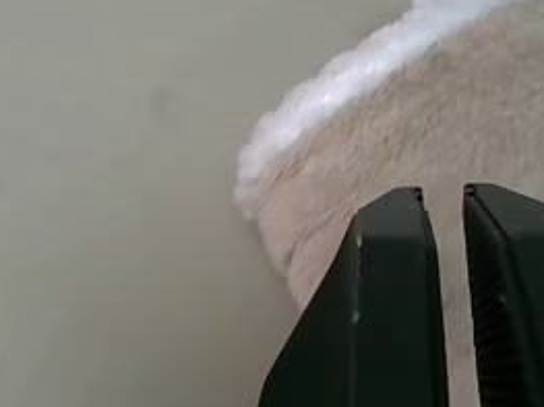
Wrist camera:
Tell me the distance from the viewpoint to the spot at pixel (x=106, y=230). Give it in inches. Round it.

8in.

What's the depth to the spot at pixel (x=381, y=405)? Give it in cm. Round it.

6cm.

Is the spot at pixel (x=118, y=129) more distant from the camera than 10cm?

Yes.

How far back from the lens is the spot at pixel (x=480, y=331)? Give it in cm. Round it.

8cm.

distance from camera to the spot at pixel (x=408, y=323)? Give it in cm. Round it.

7cm.

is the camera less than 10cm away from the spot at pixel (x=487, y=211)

Yes.

